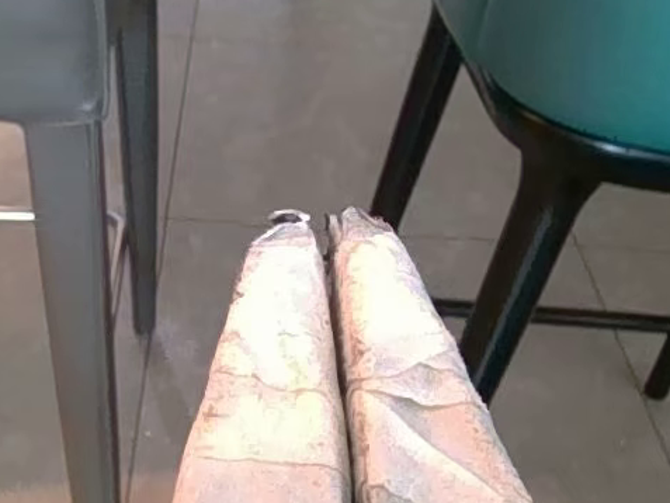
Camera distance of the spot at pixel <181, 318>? 46.4 in.
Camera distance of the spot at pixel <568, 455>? 42.4 in.
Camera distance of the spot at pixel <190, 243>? 51.5 in.
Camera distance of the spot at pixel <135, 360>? 43.6 in.
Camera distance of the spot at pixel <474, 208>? 58.2 in.
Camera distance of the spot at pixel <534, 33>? 19.5 in.
